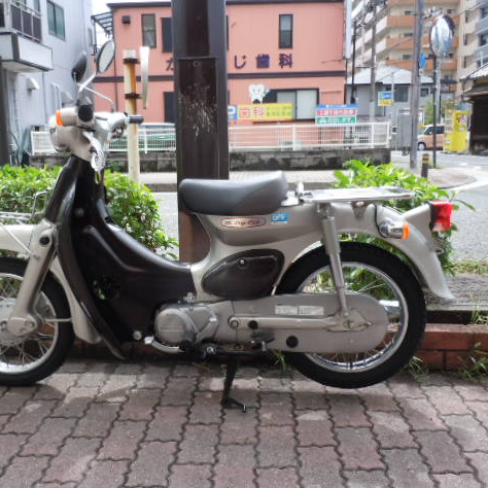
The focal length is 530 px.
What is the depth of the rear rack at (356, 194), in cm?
167.0
